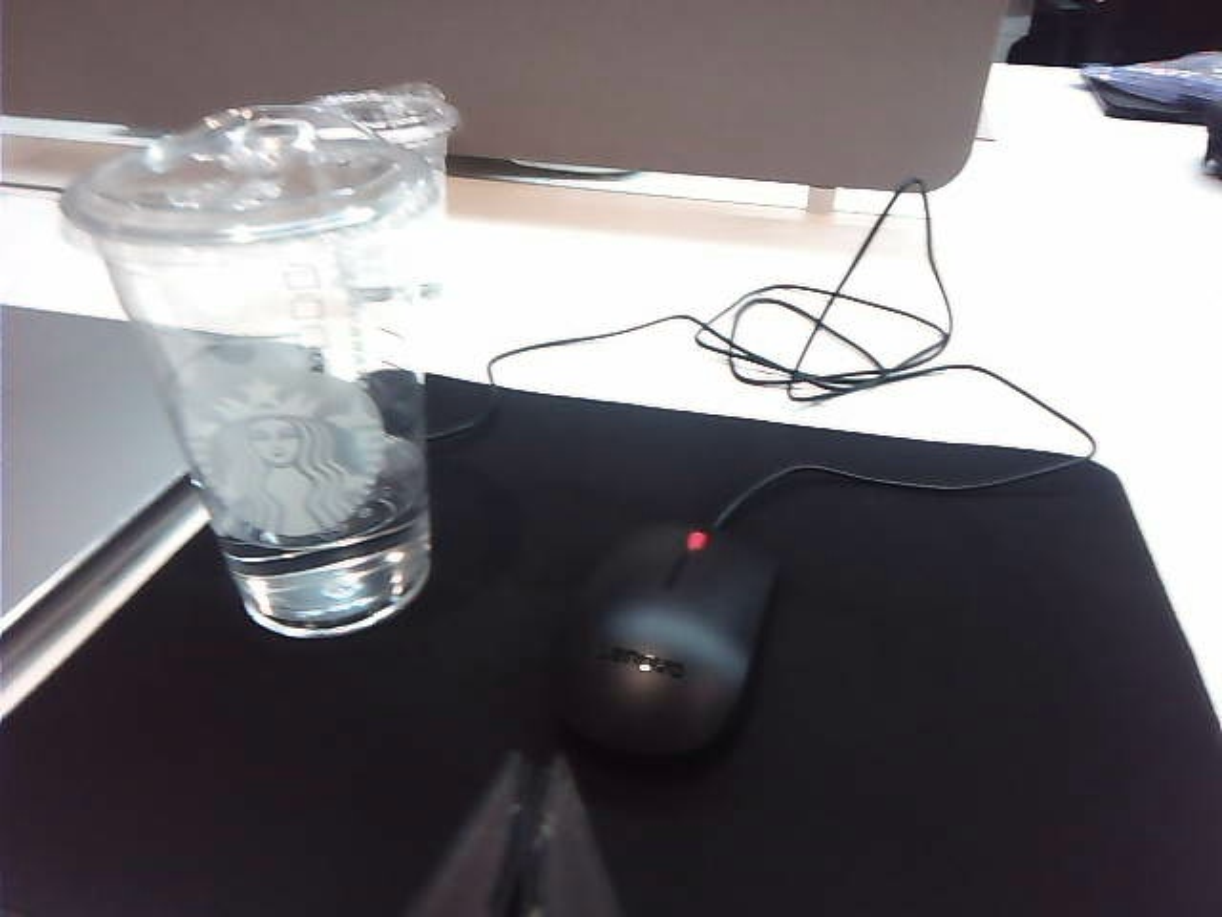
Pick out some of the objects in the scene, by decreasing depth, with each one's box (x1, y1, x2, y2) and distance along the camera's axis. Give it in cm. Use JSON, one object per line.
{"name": "clear plastic cup", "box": [311, 82, 460, 298], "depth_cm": 47.4}
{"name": "silver laptop", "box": [0, 306, 204, 716], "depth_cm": 32.8}
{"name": "black mouse pad", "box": [0, 394, 1222, 917], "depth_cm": 27.5}
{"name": "black computer mouse", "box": [558, 525, 775, 755], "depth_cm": 25.0}
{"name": "clear plastic cup", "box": [61, 107, 441, 636], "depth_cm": 21.4}

